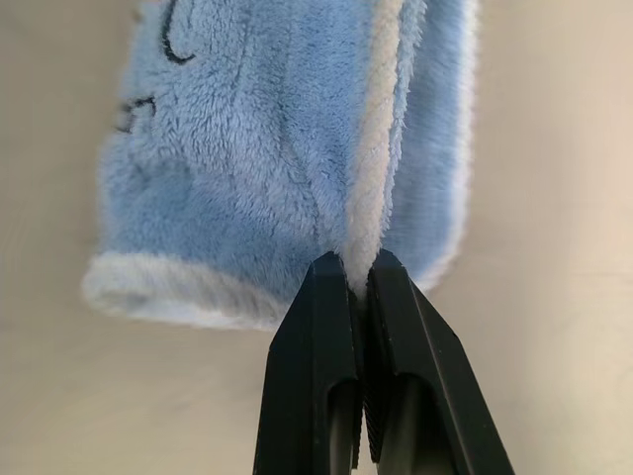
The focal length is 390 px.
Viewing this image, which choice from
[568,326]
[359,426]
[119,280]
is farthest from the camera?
[568,326]

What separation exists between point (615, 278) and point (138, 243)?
6.99 inches

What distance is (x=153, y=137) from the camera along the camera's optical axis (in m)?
0.098

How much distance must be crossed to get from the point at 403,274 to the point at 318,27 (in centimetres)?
6.9

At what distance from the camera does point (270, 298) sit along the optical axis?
0.317 feet

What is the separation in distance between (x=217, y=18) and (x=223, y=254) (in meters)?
0.061

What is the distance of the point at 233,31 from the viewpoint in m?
0.100

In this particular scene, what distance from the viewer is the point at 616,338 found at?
0.511ft

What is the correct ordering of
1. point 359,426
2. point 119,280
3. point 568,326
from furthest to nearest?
point 568,326
point 119,280
point 359,426

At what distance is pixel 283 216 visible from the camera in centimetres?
9.9

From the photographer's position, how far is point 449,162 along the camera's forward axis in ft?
0.395

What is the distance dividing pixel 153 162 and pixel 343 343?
6.7cm

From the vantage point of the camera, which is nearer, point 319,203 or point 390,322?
point 390,322

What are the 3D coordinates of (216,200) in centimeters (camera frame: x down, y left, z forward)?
(-0.9, 2.4, 9.8)

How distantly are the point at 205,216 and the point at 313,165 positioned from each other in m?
0.030

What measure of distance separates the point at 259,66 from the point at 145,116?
1.25 inches

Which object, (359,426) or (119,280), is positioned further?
(119,280)

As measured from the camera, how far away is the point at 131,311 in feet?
0.328

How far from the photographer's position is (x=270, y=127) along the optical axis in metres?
0.100

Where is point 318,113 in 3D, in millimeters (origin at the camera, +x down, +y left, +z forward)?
(-32, -2, 100)

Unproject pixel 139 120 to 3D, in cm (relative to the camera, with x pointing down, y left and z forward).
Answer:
(-3.0, 4.4, 9.9)

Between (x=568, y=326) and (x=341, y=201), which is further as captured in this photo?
(x=568, y=326)

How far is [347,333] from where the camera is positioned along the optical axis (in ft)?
0.213
